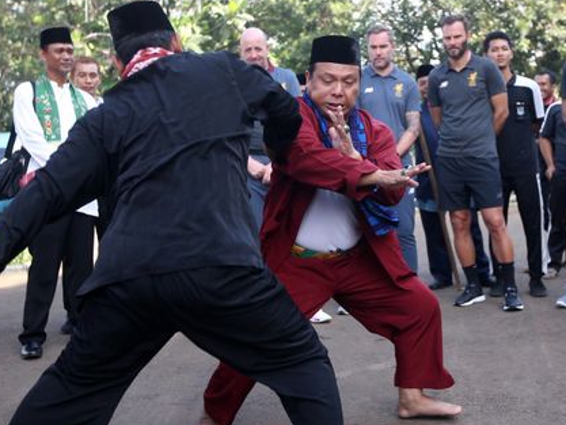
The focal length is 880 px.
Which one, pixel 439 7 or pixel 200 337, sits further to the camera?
pixel 439 7

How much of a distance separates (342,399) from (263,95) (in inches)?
81.7

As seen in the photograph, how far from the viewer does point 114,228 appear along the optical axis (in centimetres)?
331

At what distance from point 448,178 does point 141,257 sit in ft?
14.9

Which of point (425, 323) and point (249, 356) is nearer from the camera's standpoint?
point (249, 356)

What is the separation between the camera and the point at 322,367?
347cm

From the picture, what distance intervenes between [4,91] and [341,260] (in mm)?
28746

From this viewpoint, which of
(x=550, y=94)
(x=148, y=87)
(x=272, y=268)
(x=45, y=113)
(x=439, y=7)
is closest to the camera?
(x=148, y=87)

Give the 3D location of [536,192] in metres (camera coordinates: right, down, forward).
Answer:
(2.27, -0.18, 7.74)

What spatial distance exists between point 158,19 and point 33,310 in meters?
3.39

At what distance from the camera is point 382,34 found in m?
7.65

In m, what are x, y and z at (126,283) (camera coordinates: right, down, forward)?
(-0.56, 0.25, 3.23)

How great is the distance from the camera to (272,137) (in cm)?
381

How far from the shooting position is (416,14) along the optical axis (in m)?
24.2

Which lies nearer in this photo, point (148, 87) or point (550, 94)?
point (148, 87)

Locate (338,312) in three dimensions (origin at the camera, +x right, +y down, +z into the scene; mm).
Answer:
(471, 849, 7438)

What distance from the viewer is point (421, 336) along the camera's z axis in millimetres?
4281

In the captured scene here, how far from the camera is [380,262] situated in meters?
4.22

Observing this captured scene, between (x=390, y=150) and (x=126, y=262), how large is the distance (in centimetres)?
170

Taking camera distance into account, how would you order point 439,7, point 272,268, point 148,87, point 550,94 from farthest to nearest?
point 439,7, point 550,94, point 272,268, point 148,87

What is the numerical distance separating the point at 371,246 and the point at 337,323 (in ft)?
9.20

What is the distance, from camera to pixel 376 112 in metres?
7.47

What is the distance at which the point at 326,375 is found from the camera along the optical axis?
11.3 feet
